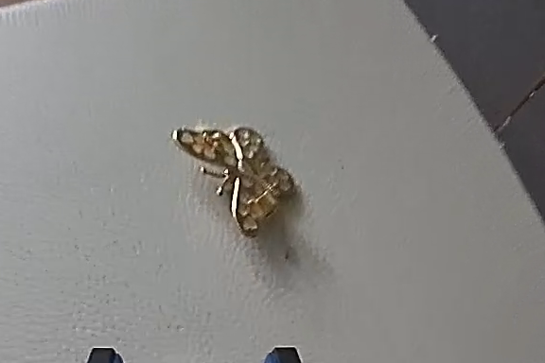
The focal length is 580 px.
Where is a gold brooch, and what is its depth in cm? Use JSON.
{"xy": [239, 160], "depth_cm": 18.4}
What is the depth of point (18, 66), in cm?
19.3
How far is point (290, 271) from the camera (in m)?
0.175
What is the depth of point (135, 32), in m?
0.206
